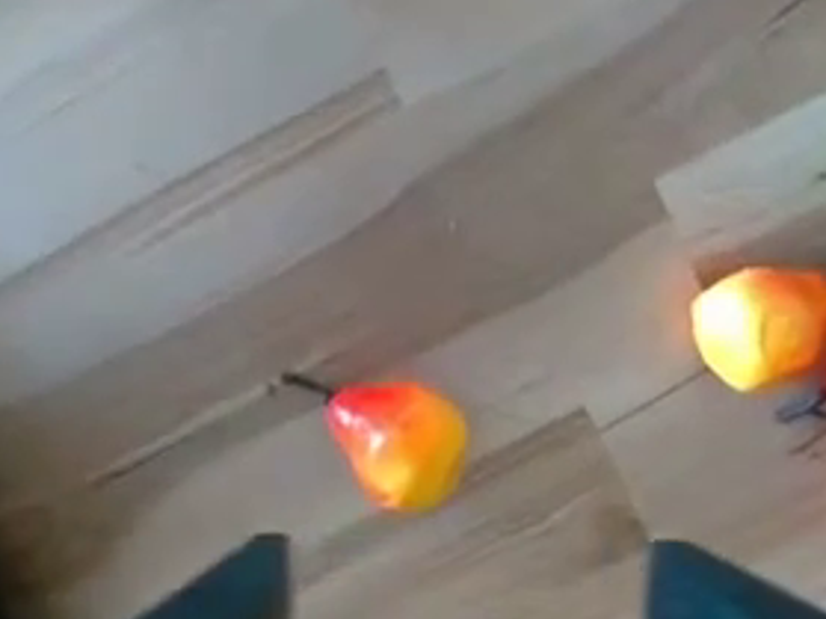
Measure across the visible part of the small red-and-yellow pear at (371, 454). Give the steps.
True size ≈ 2.8 cm
Edge pixels: (369, 496), (377, 384)
Apparent size = √((377 − 369)² + (496 − 384)²) = 112 px
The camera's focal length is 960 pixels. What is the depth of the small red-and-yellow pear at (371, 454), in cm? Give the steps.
Depth = focal length × true size / apparent size = 960 × 2.8 / 112 = 24.0 cm
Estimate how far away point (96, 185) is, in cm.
24.2
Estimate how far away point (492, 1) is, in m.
0.234
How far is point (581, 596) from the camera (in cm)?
26.5
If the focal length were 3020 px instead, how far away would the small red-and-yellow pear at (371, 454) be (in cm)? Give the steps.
Depth = focal length × true size / apparent size = 3020 × 2.8 / 112 = 75.5 cm
